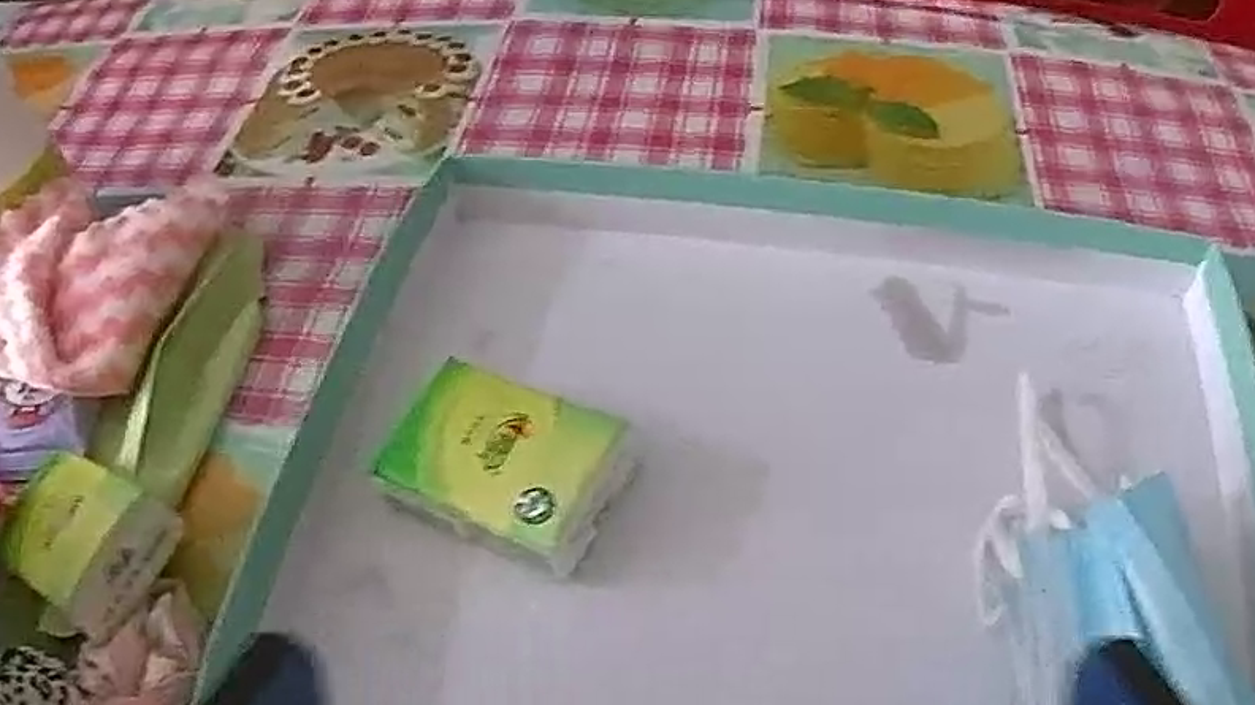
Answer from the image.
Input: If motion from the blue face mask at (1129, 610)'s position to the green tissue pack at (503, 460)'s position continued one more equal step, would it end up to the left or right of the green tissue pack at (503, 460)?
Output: left
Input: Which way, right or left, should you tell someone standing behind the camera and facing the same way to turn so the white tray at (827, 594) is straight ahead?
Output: right
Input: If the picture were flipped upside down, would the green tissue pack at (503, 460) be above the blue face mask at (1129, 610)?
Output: no
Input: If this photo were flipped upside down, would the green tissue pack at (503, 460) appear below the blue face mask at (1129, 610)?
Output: yes
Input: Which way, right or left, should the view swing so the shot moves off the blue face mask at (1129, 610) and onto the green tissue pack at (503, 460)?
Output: left
